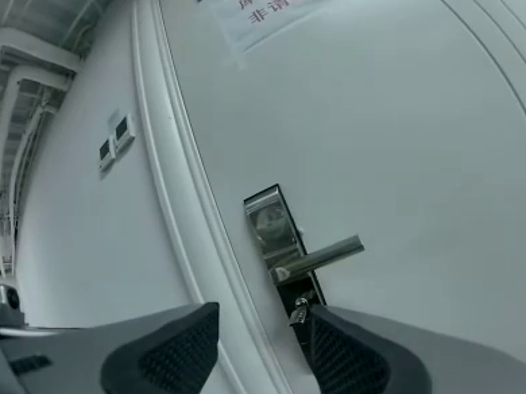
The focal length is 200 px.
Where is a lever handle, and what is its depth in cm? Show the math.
Pixel: (296, 270)
Endpoints: (271, 278), (362, 242)
Apparent size = sqrt((362 - 271)**2 + (278 - 242)**2) = 98 px
True size ~ 12.6 cm
Distance from the camera = focal length * true size / apparent size = 200 * 12.6 / 98 = 25.7 cm
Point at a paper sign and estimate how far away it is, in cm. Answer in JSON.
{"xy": [244, 20], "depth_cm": 34.7}
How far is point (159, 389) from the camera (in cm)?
4.8
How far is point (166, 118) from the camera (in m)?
0.409
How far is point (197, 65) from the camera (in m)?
0.396
